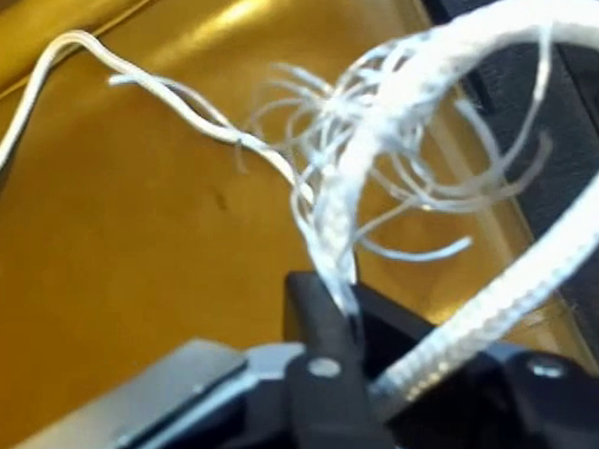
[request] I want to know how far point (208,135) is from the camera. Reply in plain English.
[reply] The depth is 44.7 centimeters.
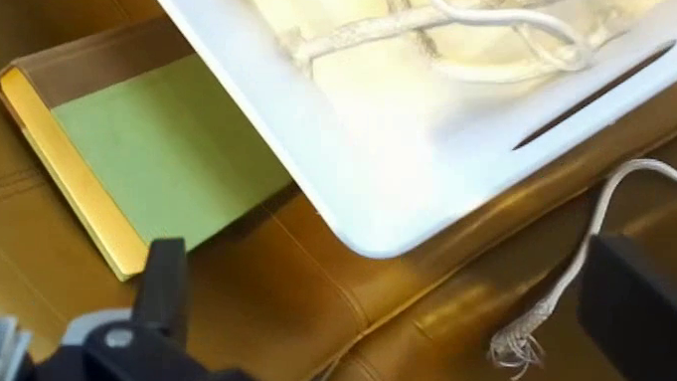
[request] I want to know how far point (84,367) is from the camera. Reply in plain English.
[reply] The depth is 11.1 centimeters.
